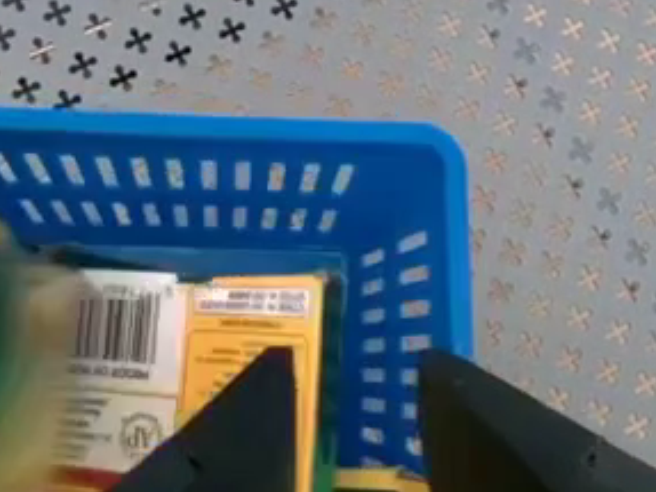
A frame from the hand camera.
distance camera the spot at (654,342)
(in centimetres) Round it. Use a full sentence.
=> Seen from the camera, the spot at (654,342) lies at a depth of 20cm.
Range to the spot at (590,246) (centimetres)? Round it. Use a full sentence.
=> The distance between the camera and the spot at (590,246) comes out to 20cm.
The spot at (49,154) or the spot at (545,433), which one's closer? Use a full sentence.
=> In the comparison between the spot at (545,433) and the spot at (49,154), the closer to the camera is the spot at (545,433).
